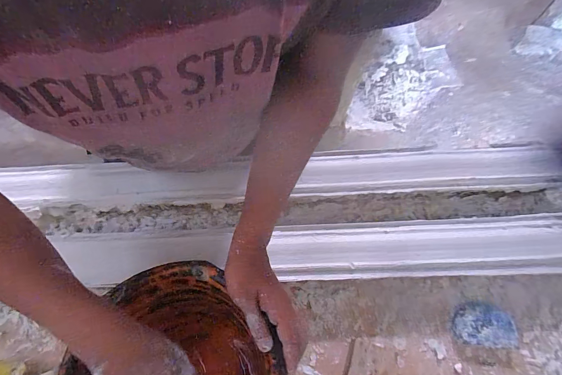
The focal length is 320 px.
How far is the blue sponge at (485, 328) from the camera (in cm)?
51.3
